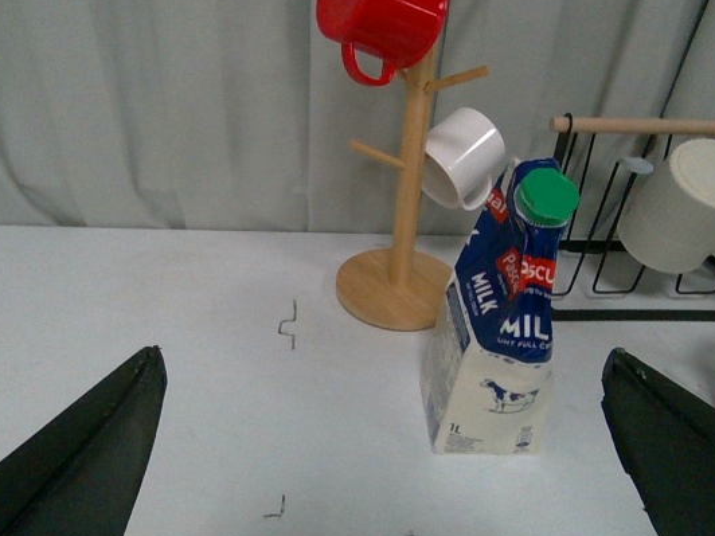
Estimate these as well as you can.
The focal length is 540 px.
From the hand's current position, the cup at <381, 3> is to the right.
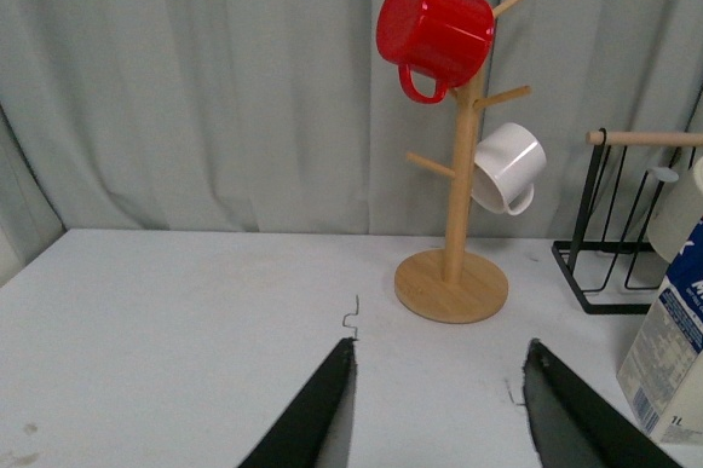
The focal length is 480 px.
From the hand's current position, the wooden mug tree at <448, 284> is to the right.
